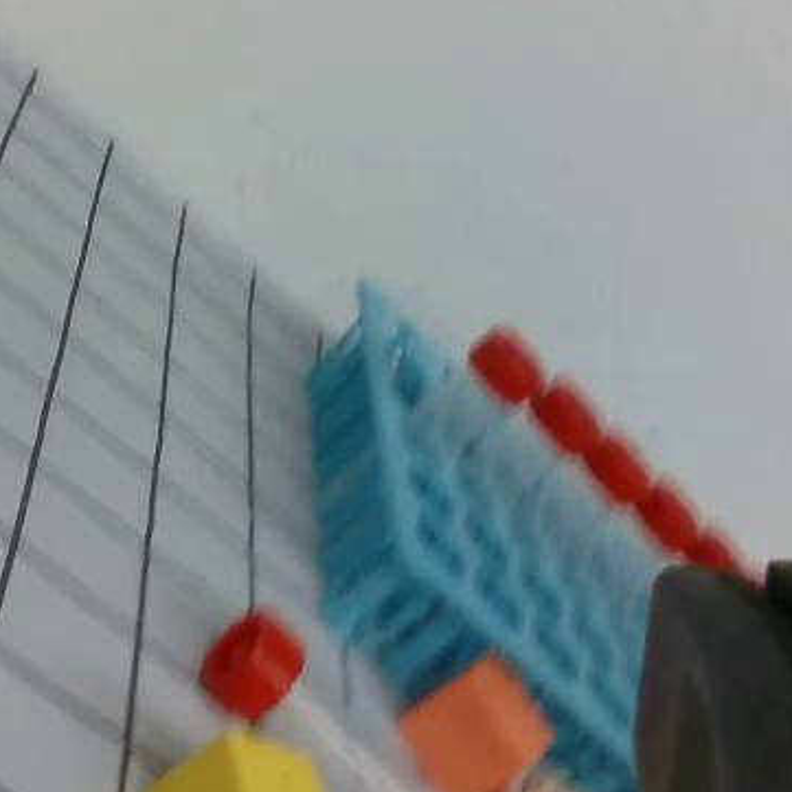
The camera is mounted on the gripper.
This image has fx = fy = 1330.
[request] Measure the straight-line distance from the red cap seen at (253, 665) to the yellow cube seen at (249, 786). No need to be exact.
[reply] 7 centimetres
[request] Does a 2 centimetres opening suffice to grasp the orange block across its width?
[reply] No
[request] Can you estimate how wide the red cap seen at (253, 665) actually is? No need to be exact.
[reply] 3 centimetres
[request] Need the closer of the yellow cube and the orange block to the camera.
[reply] The yellow cube
